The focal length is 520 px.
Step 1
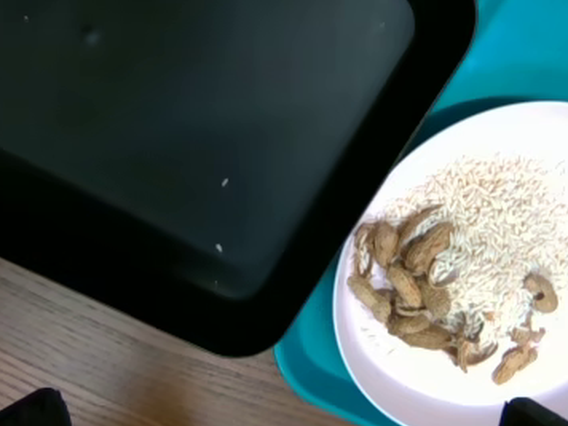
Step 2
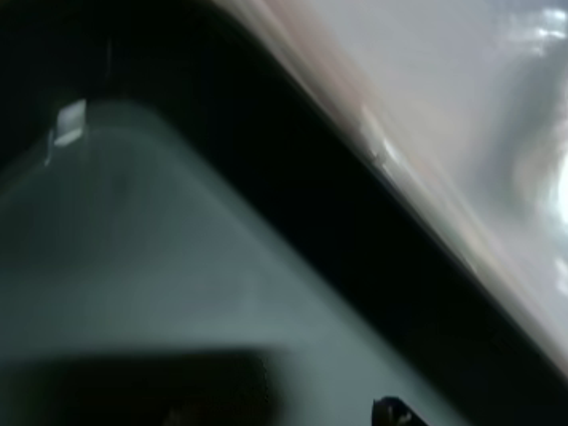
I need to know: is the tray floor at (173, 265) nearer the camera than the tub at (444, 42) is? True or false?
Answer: true
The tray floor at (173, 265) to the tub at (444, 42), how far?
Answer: about 9.8 cm
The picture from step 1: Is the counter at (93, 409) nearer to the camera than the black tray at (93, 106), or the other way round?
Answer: the black tray
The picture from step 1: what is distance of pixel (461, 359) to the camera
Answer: about 27.0 cm
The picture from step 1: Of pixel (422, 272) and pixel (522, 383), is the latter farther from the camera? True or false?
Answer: true
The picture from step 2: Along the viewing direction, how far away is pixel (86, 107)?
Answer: about 11.1 cm
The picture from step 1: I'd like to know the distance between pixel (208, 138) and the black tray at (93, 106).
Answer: about 5.2 cm
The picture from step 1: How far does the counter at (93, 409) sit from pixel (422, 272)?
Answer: about 19.0 cm
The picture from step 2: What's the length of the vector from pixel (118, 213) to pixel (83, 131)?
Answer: about 1.9 cm
